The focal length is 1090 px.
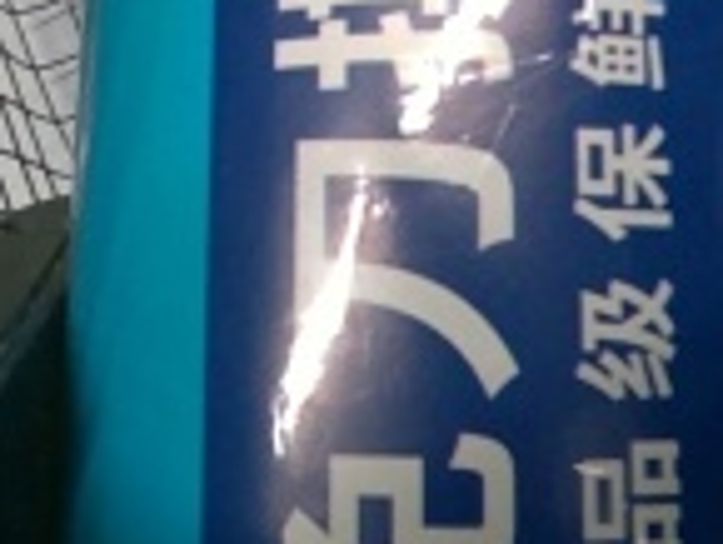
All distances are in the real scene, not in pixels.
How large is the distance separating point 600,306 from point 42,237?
0.048m

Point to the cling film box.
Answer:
[481,227]

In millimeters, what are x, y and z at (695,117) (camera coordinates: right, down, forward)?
(21, -10, 68)

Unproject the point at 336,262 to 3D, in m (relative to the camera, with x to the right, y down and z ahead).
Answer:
(-0.002, -0.001, 0.065)

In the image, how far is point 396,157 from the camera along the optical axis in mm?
65

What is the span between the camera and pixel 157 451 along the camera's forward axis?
0.069 m

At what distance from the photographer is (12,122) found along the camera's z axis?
8.67 inches

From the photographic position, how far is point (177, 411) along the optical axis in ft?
0.224

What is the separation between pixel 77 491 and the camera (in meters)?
0.076

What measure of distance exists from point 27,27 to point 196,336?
0.619ft

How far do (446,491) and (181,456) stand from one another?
0.017 metres

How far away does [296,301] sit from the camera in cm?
6.6

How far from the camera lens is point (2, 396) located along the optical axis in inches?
2.85

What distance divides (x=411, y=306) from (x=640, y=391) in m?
0.015

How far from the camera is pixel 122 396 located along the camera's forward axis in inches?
2.81
